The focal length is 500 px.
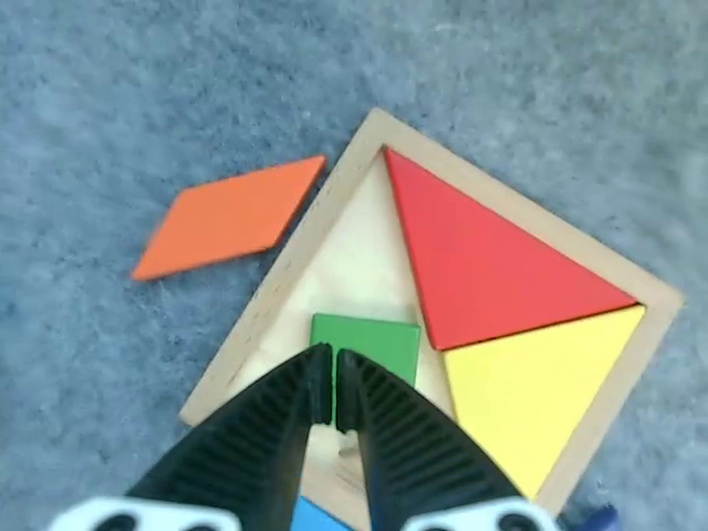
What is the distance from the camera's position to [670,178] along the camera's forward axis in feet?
0.572

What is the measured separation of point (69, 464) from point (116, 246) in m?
0.074

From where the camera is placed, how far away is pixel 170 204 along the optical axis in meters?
0.171

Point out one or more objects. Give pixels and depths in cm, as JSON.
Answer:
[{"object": "red triangle", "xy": [487, 260], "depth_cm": 16.5}, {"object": "square wooden tray", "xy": [655, 302], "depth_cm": 16.6}, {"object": "grey table", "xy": [134, 100], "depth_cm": 17.2}, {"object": "orange parallelogram", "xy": [227, 216], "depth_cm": 16.2}, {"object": "green square", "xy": [371, 346], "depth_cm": 16.1}]

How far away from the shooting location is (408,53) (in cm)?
17.5

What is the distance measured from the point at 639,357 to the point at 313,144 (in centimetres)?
13.0

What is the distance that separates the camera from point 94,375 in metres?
0.168

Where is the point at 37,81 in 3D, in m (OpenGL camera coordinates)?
(-0.115, 0.064, -0.173)

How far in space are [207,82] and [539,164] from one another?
0.388 feet

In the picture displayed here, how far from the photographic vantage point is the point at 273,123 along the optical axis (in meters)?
0.173

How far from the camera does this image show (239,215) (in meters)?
0.162

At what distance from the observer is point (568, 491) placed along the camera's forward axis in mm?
162

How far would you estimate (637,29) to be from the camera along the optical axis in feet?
0.581

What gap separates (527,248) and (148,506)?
13.1cm

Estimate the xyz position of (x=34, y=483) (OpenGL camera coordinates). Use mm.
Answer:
(-111, -73, -165)
